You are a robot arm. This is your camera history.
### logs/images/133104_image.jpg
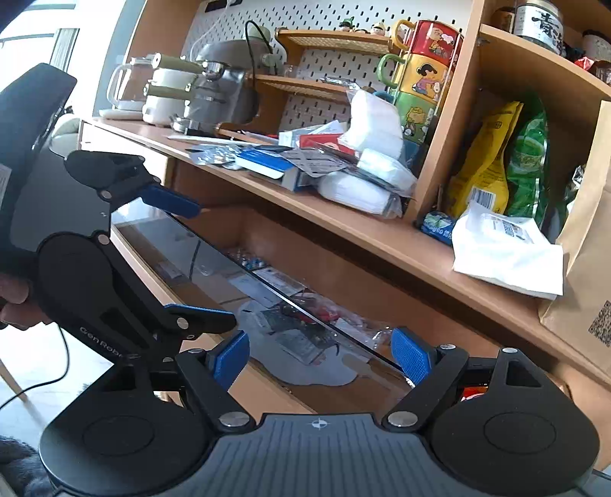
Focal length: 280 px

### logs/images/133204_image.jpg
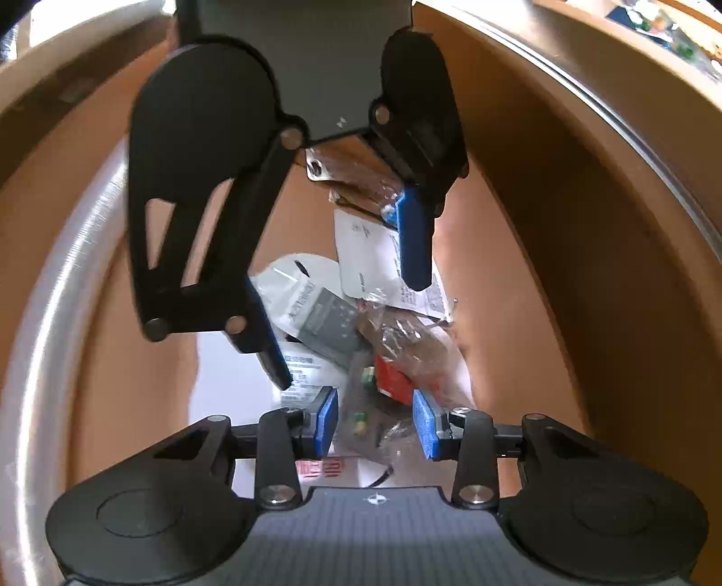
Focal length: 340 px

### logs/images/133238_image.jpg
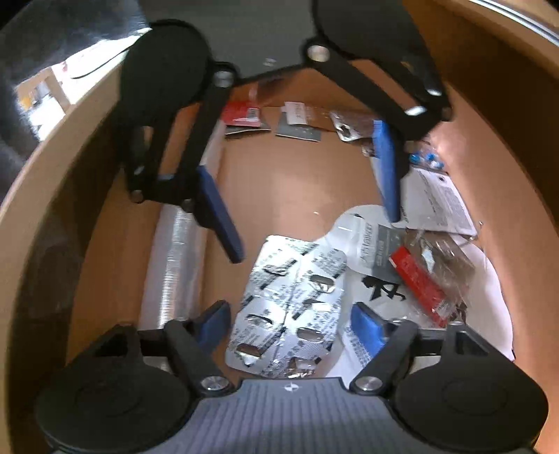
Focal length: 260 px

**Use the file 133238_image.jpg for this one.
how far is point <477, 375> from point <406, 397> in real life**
2.2 centimetres.

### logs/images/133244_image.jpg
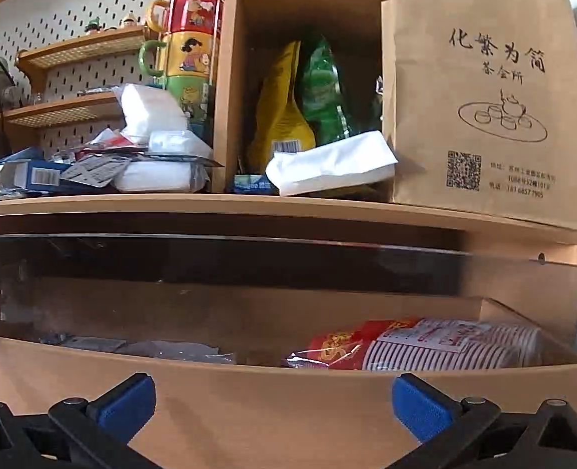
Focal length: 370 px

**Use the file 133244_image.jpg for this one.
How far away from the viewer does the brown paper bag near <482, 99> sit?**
29.2 centimetres.

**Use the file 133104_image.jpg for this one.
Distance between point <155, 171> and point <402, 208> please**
40.6 centimetres.

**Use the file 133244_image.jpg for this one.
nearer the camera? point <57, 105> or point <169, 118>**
Point <169, 118>.

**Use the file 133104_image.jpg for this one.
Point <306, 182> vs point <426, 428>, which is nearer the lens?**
Point <426, 428>.

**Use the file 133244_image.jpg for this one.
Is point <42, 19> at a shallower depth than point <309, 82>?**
No.

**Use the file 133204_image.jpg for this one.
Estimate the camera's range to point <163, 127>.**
6.5 centimetres.

